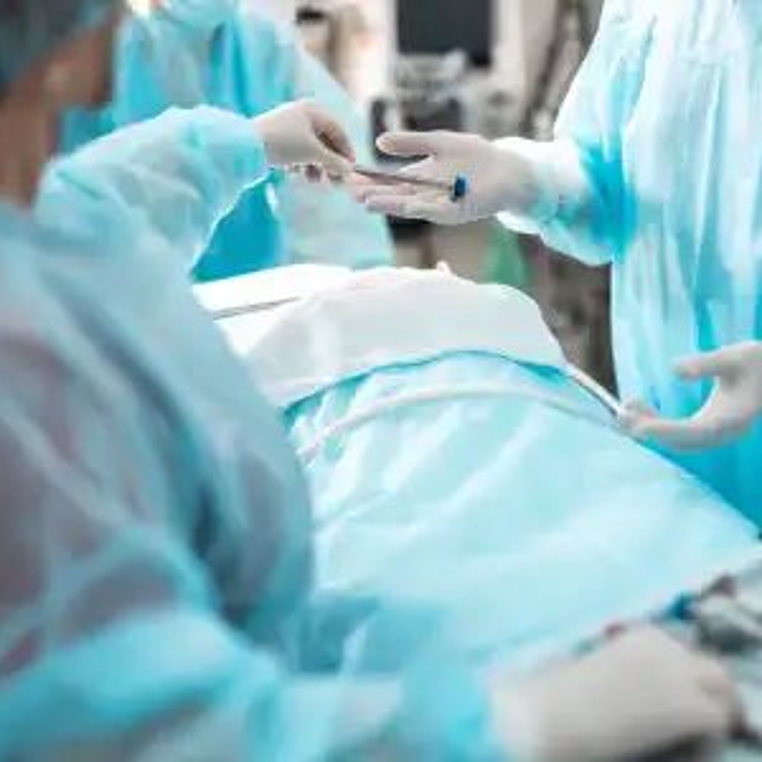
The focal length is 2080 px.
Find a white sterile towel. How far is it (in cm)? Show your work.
Location: (369, 323)
Edges: (219, 323), (544, 323)
Size in the image = 544 - 219 = 325 px
Physical size ≈ 36.6 cm
Depth = focal length · physical size / size in the image = 2080 · 36.6 / 325 = 234.2 cm
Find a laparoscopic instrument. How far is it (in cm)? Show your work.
Location: (417, 181)
Edges: (354, 171), (466, 189)
Size in the image = √((466 - 354)² + (189 - 171)²) = 113 px
Physical size ≈ 14.1 cm
Depth = focal length · physical size / size in the image = 2080 · 14.1 / 113 = 259.5 cm
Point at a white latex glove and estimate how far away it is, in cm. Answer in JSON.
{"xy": [745, 387], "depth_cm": 214.9}
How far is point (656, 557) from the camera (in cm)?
202.3
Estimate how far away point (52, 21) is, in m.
1.53
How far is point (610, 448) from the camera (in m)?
2.23
